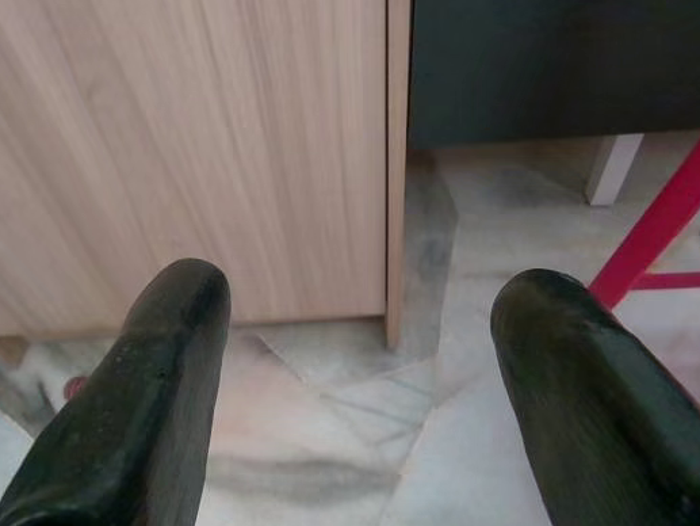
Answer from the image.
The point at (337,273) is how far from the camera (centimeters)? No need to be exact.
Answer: 66 centimeters
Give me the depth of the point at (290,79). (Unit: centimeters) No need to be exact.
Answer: 46 centimeters
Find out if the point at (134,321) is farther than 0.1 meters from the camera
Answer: no
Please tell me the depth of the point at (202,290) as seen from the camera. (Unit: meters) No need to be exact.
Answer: 0.09 meters
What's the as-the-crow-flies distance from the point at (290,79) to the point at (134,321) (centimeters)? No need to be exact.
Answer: 41 centimeters
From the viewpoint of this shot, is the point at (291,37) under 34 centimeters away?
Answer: no
